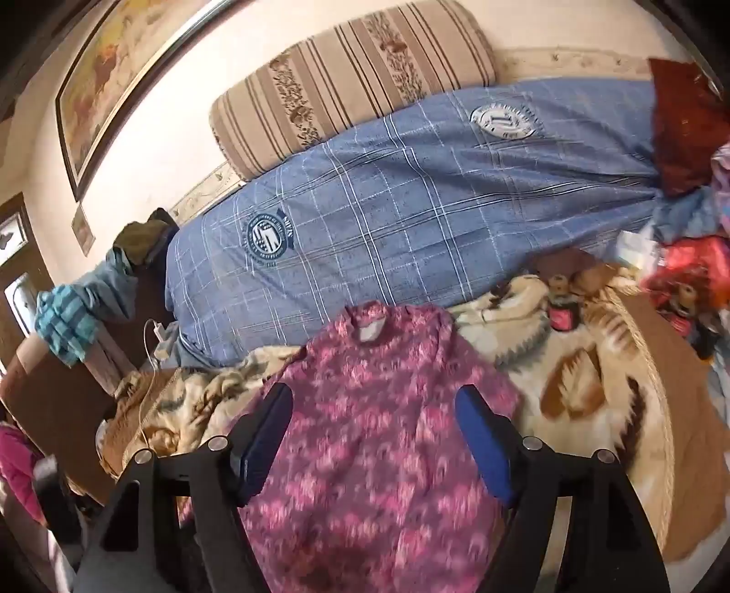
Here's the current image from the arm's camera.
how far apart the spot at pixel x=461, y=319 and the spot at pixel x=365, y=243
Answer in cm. Taking depth into account, the spot at pixel x=461, y=319 and the spot at pixel x=365, y=243 are 23.5 centimetres apart.
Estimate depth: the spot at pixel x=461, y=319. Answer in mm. The spot at pixel x=461, y=319 appears at a camera distance of 486 millimetres.
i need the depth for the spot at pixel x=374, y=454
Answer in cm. The z-distance from the camera to the spot at pixel x=374, y=454 is 33.8 centimetres.
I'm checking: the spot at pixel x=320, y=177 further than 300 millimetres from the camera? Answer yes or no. Yes
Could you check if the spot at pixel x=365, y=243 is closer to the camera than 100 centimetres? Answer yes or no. Yes
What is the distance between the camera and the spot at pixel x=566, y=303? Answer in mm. The spot at pixel x=566, y=303 sits 366 millimetres from the camera.
